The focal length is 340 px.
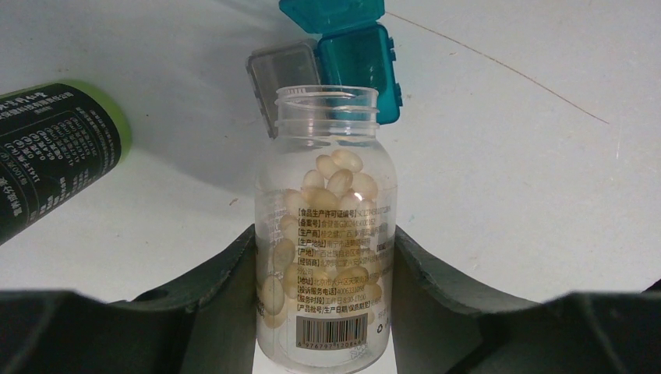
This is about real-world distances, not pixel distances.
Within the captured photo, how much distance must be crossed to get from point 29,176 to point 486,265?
8.89 inches

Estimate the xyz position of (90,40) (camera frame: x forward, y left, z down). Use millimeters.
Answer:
(156, 114, -69)

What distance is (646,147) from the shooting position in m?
0.15

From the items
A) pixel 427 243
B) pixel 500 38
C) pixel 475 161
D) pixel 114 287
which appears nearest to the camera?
pixel 500 38

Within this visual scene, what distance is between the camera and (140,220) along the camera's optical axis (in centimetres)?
21.1

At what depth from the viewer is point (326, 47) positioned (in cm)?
12.7

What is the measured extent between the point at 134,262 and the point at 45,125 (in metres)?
0.12

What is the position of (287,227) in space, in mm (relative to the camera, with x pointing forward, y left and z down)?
(103, 14, 12)

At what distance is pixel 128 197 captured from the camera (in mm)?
203

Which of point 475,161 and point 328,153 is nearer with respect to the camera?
point 328,153

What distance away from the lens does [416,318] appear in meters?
0.08

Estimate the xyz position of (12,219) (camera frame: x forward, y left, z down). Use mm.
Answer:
(122, 117, 12)

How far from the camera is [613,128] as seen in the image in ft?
0.50

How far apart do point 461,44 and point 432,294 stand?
4.46 inches

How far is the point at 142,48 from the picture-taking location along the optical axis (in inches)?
6.13

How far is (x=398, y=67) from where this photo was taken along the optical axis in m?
0.15

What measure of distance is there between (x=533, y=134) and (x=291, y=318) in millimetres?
137

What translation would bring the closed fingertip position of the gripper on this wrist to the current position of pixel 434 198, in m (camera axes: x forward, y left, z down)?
(0.031, -0.056, -0.013)

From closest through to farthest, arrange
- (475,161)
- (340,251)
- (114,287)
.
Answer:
(340,251)
(475,161)
(114,287)

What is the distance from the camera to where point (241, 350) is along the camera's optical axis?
0.286 ft

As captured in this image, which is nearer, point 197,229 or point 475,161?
point 475,161

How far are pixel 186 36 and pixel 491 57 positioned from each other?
13.5 centimetres

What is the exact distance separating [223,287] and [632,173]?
193mm

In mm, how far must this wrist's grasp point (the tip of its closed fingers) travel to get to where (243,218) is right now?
74

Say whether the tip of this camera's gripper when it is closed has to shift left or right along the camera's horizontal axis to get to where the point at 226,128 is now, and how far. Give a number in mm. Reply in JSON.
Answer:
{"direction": "left", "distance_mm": 53}

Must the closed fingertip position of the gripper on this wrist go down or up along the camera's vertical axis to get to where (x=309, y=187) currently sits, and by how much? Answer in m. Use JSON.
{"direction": "up", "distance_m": 0.019}

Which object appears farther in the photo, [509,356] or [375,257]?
[375,257]
